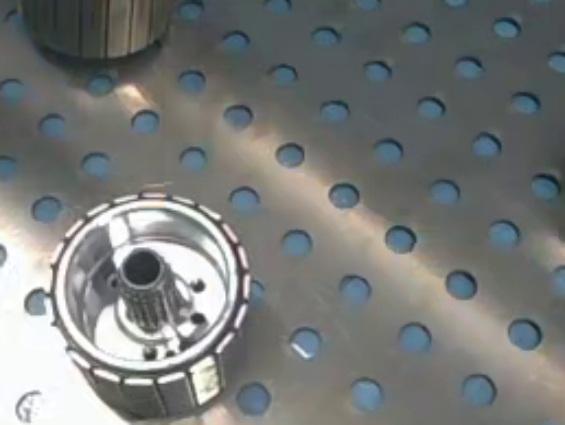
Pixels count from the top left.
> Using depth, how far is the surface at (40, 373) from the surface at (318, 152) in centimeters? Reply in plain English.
roughly 8.4 cm
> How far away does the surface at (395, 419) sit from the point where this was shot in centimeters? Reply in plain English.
Maybe 18.8 cm.
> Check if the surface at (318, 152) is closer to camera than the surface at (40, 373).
No
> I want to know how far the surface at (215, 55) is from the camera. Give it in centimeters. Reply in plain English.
Approximately 22.5 cm.
